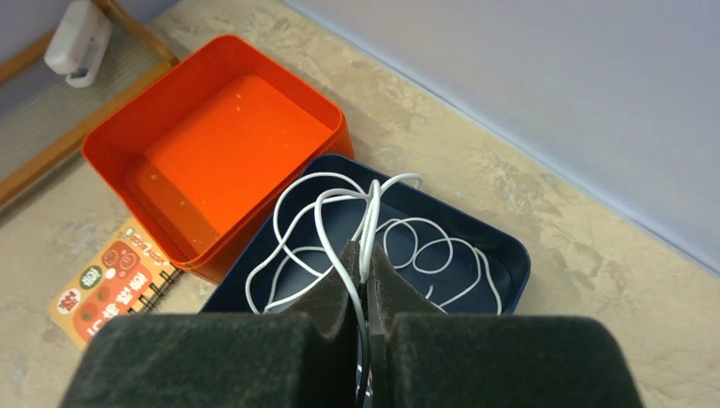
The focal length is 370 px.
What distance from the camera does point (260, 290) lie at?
0.306 m

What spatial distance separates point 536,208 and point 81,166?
18.31 inches

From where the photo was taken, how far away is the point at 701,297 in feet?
0.912

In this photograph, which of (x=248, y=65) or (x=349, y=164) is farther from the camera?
(x=248, y=65)

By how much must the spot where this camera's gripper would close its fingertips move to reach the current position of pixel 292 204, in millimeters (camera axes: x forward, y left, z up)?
(149, 59, 20)

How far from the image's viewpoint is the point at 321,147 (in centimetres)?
30.3

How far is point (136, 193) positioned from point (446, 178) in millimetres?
306

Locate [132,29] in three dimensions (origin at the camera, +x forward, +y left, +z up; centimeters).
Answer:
(42.8, 27.5, 21.2)

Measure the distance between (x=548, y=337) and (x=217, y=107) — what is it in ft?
1.413

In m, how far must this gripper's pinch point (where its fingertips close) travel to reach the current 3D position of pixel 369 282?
0.051

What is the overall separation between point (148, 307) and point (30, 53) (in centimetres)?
37.8

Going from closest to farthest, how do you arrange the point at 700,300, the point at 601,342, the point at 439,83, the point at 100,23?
the point at 601,342, the point at 700,300, the point at 439,83, the point at 100,23

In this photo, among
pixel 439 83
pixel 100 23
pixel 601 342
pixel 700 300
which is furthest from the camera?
pixel 100 23

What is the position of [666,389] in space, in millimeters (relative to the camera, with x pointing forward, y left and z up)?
(256, -211, -126)

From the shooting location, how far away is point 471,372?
31mm

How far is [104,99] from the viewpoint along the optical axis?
0.424 metres

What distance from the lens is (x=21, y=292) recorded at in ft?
1.115

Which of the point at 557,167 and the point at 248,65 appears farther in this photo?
the point at 248,65

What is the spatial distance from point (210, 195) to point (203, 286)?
0.293 feet

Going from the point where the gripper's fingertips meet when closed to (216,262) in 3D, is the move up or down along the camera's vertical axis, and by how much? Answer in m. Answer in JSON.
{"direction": "down", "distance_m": 0.025}

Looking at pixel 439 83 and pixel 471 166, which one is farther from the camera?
pixel 439 83

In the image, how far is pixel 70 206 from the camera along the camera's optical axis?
1.227 ft

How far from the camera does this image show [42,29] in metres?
0.445

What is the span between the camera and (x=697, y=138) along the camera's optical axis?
230 millimetres

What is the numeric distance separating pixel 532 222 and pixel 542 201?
2.2 centimetres

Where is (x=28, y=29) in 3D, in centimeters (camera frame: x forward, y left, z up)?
(43.7, 40.4, 21.6)

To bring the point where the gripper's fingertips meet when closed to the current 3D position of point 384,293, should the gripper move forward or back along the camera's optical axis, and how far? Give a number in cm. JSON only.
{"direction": "back", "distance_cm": 5.9}
